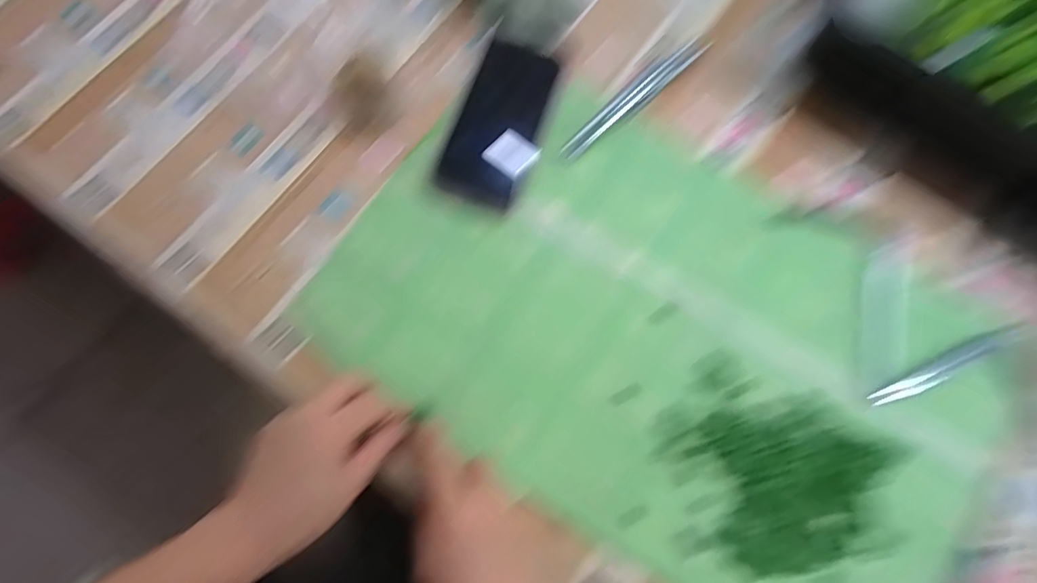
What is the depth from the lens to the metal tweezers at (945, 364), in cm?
38.3
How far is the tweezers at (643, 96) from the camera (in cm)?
43.6
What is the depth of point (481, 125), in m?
0.419
